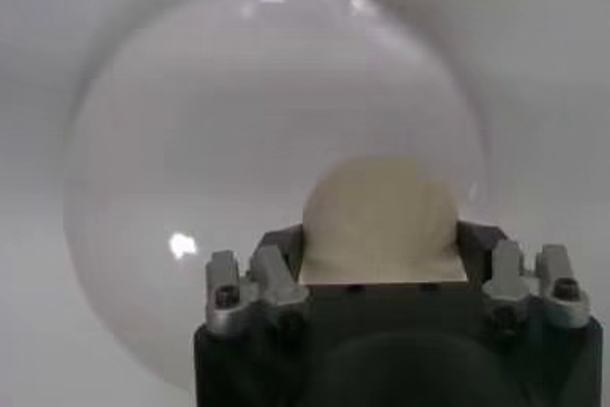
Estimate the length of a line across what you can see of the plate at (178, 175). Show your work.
Actual size ≈ 31.5 cm
Edge pixels: (76, 266), (425, 38)
Size in pixels = √((425 − 76)² + (266 − 38)²) = 417 px
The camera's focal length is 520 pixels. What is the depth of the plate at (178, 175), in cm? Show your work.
Distance from the camera = focal length × actual size ÷ size in pixels = 520 × 31.5 ÷ 417 = 39.3 cm
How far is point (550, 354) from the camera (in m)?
0.14
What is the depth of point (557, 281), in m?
0.16
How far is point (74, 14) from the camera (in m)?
0.39
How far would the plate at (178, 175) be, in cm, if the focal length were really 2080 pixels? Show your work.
Distance from the camera = focal length × actual size ÷ size in pixels = 2080 × 31.5 ÷ 417 = 157.1 cm
